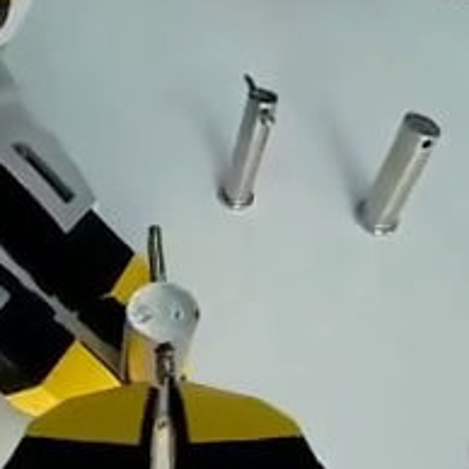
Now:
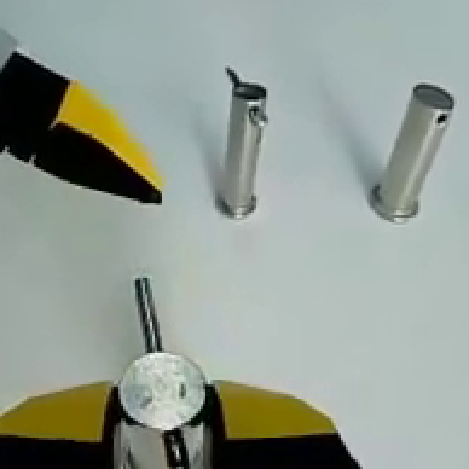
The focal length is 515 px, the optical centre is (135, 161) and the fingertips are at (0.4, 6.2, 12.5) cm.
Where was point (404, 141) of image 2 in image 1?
[391, 162]
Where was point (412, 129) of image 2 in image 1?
[399, 152]
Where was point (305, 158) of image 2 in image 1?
[301, 167]
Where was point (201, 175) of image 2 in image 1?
[208, 167]
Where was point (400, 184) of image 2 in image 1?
[383, 201]
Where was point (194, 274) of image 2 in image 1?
[192, 251]
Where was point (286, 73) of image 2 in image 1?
[296, 93]
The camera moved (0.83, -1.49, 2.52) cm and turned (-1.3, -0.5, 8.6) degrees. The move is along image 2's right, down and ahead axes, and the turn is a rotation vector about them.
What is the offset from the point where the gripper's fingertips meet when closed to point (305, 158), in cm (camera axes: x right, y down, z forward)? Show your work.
Same point in image 1: (301, 167)
Lens distortion: small
Without the rotation = (301, 167) rotated by (1.3, 0.5, -8.6) degrees = (304, 130)
Parallax in y = 130 − 158 = -28 px
Pixels from centre = 130 − 161 = -31 px
Depth = (focal length × move down − pixels from centre × move ahead) / parallax = (515 × (-1.49) − (-31) × 2.52) / (-28) = (-767.35 − (-78.12)) / (-28) = -689.23 / (-28) = 24.6 cm
Right of the camera ≈ 8.5 cm
Down from the camera ≈ -0.1 cm
From the fingertips = (right, down, depth) − fingertips = (8.5, -0.1, 24.6) − (0.4, 6.2, 12.5) = (8.1, -6.3, 12.1) cm
If I closed now, would that point be between the fingertips? no
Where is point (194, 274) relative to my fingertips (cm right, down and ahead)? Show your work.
Same point in image 1: (192, 251)
Lens distortion: small
Without the rotation = (192, 251) rotated by (1.3, 0.5, -8.6) degrees = (208, 229)
Parallax in y = 229 − 274 = -45 px
Pixels from centre = 229 − 161 = 68 px
Depth = (focal length × move down − pixels from centre × move ahead) / parallax = (515 × (-1.49) − 68 × 2.52) / (-45) = (-767.35 − 171.36) / (-45) = -938.71 / (-45) = 20.9 cm
Right of the camera ≈ 2.5 cm
Down from the camera ≈ 4.7 cm
From the fingertips = (right, down, depth) − fingertips = (2.5, 4.7, 20.9) − (0.4, 6.2, 12.5) = (2.1, -1.5, 8.4) cm
If I closed now, would that point be between the fingertips? no
